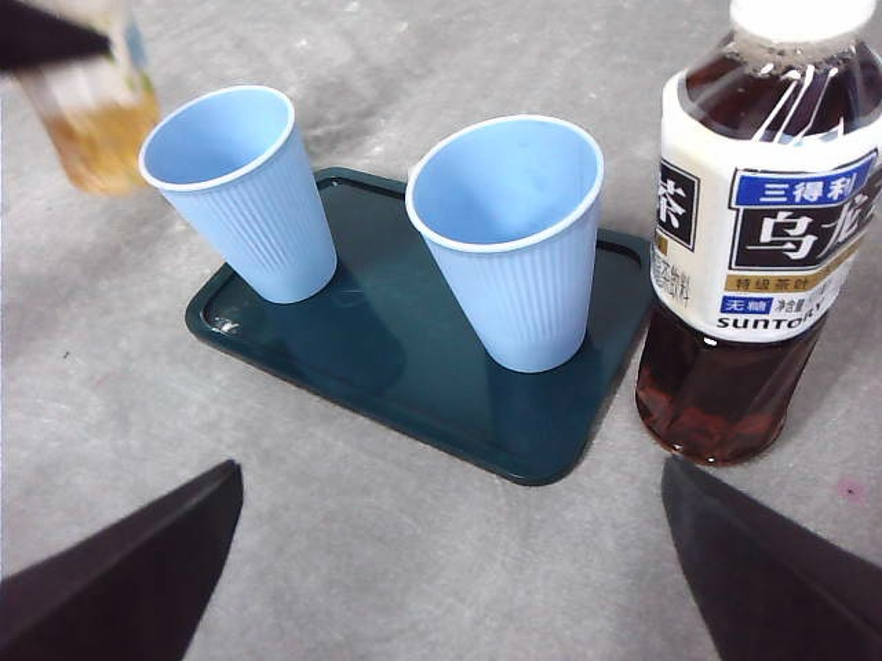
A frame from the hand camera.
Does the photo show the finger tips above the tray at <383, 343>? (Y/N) N.
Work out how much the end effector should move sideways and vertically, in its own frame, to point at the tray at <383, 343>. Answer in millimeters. Left 40 mm; down 65 mm.
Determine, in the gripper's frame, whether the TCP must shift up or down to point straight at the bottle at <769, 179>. Up.
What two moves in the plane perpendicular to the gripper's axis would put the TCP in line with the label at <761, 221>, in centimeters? Right 8.0 cm; up 3.9 cm.
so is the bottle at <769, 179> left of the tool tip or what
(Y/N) N.
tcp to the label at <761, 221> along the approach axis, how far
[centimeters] 5.9 cm.
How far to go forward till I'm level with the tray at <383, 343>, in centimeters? 22.6 cm.
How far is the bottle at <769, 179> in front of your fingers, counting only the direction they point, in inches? 2.1 in.
